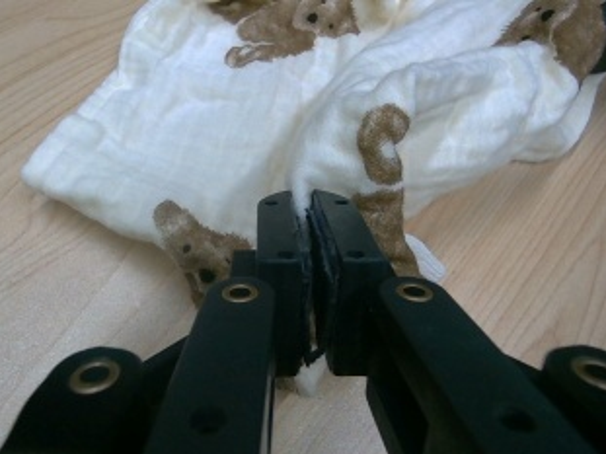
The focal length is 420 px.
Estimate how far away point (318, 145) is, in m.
0.126
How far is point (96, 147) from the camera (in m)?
0.145
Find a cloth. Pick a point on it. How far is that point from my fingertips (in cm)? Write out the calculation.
Where the fingertips would meet: at (310, 241), depth ≈ 11.2 cm
Cloth: at (369, 100), depth ≈ 11.6 cm
Forward = object depth - fingertip depth = 11.6 - 11.2 = 0.4 cm
Right of the fingertips ≈ 1.7 cm
Down from the fingertips ≈ -3.9 cm
Total distance = √(forward² + right² + down²) = √(0.4² + 1.7² + (-3.9)²) = 4.3 cm
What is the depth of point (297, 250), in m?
0.086
